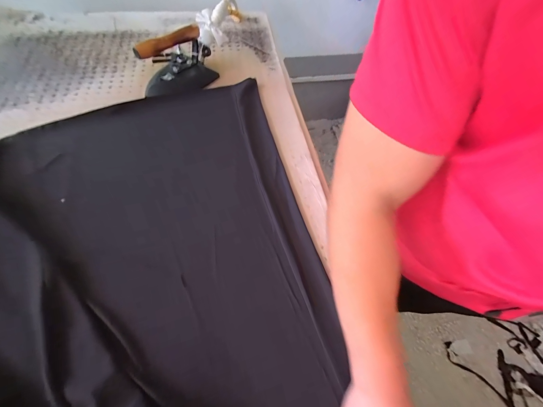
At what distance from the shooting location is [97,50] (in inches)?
25.88

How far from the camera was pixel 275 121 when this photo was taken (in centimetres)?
58.7

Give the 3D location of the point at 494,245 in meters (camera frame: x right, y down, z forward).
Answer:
(0.218, 0.041, 0.230)

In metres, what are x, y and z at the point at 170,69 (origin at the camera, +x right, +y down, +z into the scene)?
(-0.253, -0.334, 0.589)

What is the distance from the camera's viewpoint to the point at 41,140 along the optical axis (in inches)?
19.51

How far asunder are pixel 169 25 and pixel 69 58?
11.95 inches

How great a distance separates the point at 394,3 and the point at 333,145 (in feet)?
5.037

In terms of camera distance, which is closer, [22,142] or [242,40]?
[22,142]

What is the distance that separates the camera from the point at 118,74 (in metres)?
0.627

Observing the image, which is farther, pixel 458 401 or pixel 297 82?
pixel 297 82

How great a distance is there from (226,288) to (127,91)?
56.1cm

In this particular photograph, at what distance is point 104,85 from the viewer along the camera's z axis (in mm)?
600

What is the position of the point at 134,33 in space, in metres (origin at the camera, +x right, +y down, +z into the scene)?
(-0.417, -0.516, 0.715)

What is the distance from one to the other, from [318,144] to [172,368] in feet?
5.148

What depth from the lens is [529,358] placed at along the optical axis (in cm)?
107.4

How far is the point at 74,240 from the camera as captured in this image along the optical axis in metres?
0.414

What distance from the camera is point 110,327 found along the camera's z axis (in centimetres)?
33.7

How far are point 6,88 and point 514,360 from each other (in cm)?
207.1

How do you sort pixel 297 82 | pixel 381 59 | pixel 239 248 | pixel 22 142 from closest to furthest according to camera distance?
pixel 381 59 → pixel 239 248 → pixel 22 142 → pixel 297 82

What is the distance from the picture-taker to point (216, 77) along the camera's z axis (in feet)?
2.090

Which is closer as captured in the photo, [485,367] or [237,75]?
[237,75]

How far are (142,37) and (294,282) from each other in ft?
2.717

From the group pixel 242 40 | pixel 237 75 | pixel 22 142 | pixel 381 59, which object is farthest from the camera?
pixel 242 40
